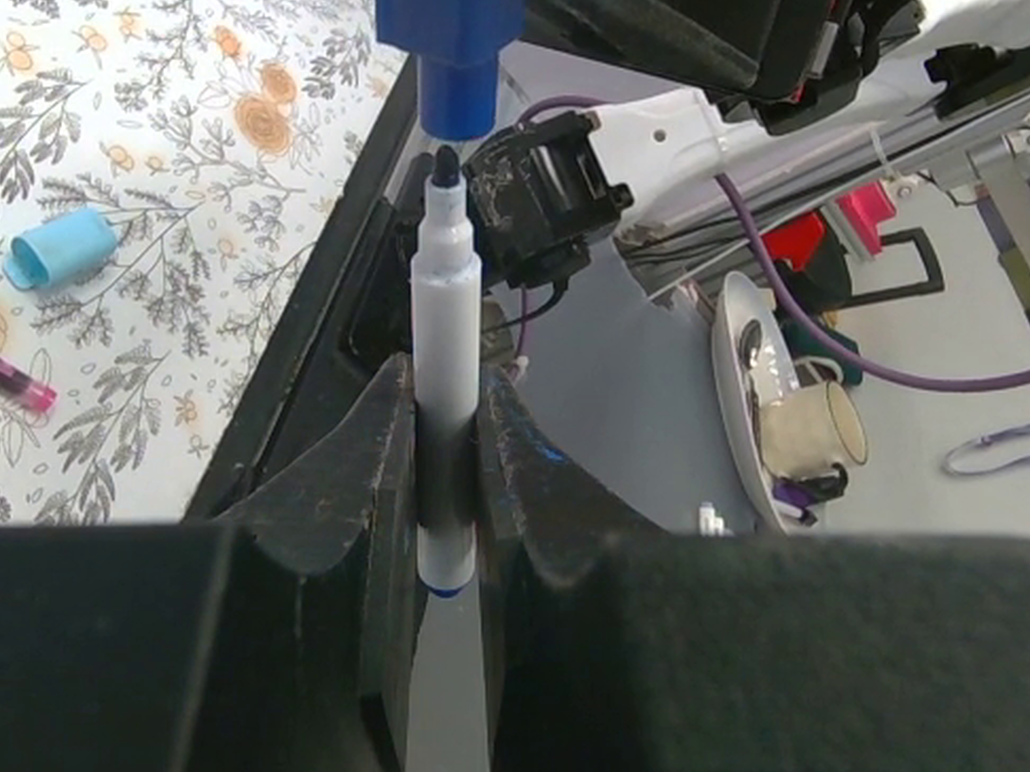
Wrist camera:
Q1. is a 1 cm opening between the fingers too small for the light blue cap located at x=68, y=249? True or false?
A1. true

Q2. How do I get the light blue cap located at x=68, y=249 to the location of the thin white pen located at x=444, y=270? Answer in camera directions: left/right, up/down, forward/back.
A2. 15.9 cm to the right, 1.1 cm down, 23.5 cm back

